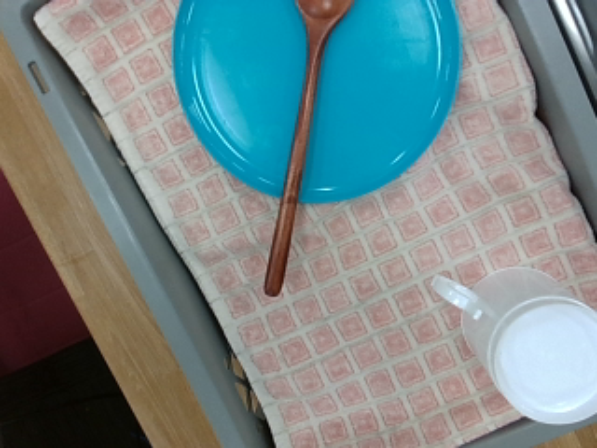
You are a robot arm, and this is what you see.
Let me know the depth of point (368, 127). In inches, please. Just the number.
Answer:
14.2
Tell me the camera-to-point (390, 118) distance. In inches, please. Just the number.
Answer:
14.1
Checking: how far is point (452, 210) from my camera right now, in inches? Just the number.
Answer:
14.8
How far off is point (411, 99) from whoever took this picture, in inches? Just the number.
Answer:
13.9
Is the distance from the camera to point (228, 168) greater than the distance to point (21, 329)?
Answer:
No
